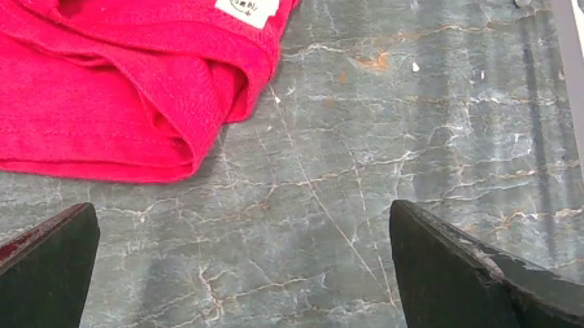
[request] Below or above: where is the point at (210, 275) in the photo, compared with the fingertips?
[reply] Below.
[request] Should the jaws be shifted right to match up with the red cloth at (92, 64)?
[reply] Nope.
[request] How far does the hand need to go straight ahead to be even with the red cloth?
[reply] Approx. 0.093 m.
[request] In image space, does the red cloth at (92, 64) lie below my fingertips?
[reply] Nope.
